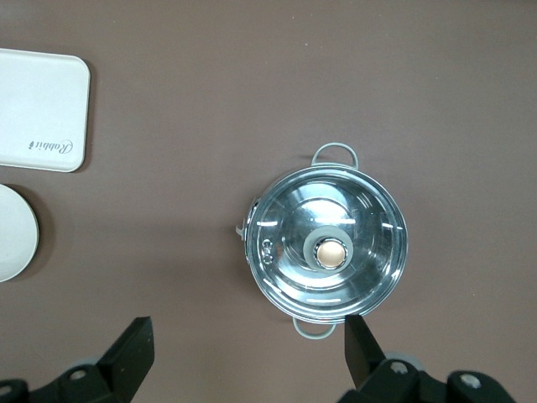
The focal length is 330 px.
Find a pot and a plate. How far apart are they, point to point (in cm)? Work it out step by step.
Pot: pixel (323, 234), depth ≈ 45.1 cm
Plate: pixel (19, 231), depth ≈ 63.6 cm
Gap in the image plane ≈ 57.0 cm
Depth gap = 63.6 - 45.1 = 18.5 cm
Distance = √(gap in the image plane² + depth gap²) = √(57.0² + 18.5²) = 59.9 cm
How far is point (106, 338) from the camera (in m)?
0.65
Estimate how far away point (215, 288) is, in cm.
63.4
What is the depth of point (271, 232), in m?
0.55
